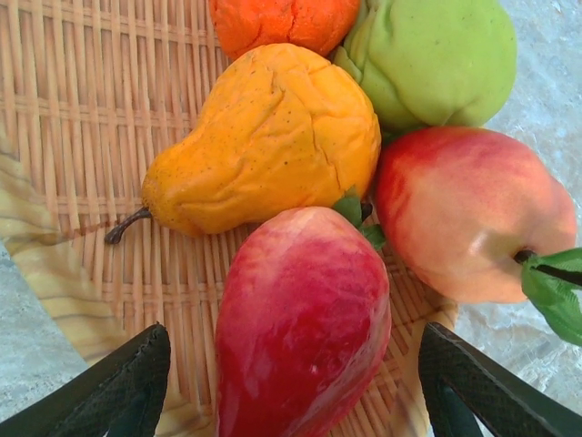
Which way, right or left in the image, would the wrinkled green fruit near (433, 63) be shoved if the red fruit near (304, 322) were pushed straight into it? right
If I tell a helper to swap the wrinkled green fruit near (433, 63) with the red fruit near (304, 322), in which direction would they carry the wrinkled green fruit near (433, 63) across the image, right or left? left
